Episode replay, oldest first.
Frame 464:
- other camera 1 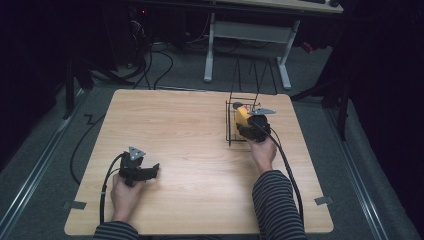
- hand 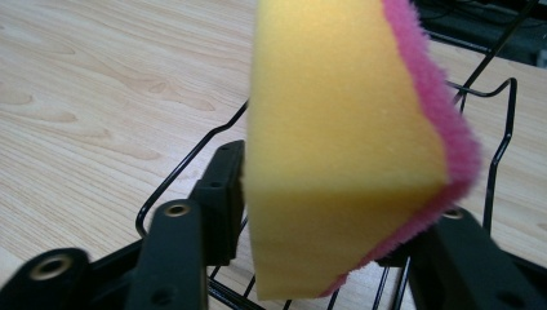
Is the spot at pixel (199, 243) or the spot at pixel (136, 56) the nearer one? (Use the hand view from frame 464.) spot at pixel (199, 243)
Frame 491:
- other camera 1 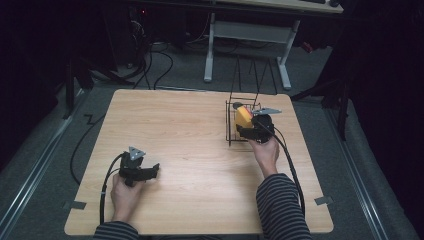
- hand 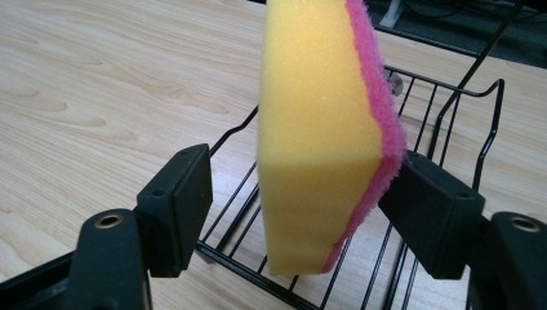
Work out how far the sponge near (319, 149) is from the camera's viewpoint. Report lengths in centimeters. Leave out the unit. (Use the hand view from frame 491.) 5.5
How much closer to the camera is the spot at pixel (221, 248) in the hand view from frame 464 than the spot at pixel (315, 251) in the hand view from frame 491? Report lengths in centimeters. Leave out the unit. 2.4
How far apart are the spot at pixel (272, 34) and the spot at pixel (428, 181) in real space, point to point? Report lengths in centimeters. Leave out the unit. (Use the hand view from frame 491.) 5.9
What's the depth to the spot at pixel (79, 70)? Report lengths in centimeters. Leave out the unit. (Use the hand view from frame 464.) 25.8
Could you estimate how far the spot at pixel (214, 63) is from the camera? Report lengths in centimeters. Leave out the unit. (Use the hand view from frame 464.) 26.4
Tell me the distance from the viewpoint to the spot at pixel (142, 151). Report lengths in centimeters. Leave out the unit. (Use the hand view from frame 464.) 20.8
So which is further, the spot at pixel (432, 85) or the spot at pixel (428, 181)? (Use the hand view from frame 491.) spot at pixel (432, 85)
